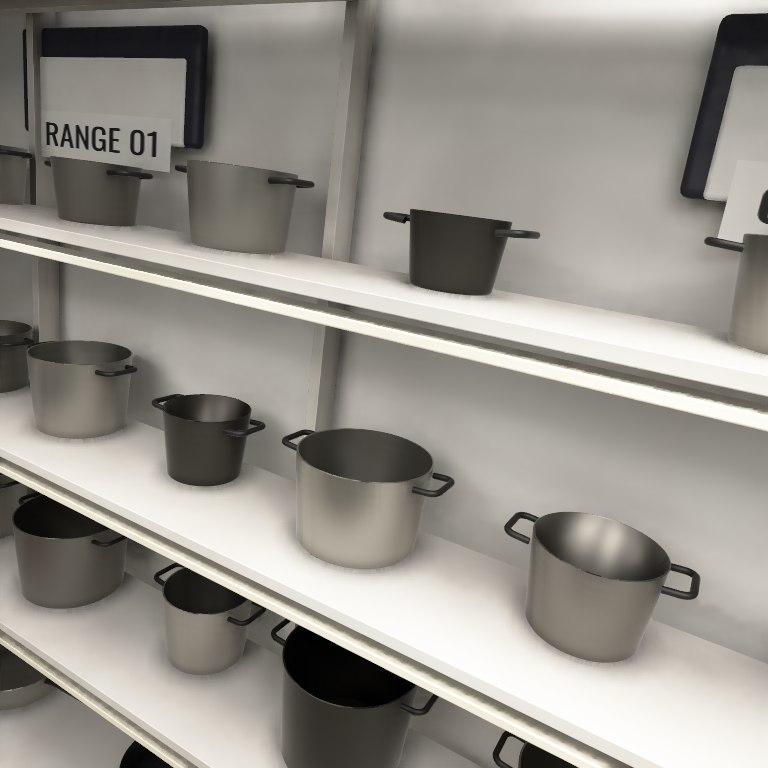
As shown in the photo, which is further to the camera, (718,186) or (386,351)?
(386,351)

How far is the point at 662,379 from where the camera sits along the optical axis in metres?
0.924

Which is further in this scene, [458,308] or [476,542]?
[476,542]

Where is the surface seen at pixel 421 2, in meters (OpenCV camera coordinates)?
(0.059, -0.602, 1.002)

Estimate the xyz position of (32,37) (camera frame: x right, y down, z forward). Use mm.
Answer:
(-761, -750, 1375)

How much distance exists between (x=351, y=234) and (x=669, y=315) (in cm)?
54.3

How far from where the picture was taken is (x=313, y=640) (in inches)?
46.51

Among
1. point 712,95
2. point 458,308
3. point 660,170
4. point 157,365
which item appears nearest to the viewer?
point 458,308

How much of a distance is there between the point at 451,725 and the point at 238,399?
751mm

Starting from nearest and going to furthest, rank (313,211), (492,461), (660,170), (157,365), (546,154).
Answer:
(660,170)
(546,154)
(492,461)
(313,211)
(157,365)

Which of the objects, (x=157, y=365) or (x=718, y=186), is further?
(x=157, y=365)

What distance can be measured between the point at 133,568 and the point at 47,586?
0.918 ft

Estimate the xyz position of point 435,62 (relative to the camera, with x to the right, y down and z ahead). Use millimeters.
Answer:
(82, -510, 1008)

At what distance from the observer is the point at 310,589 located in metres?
0.897

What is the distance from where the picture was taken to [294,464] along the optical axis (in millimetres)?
1300

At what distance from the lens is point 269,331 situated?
1271 millimetres

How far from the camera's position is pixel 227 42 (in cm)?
119.8

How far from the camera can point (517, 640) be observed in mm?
845

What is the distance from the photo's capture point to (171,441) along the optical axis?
113.8 centimetres

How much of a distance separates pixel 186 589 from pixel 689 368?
1.128 metres

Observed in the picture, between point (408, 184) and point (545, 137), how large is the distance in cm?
23.6

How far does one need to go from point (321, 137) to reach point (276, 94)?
0.421 ft

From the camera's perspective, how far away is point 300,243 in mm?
1197
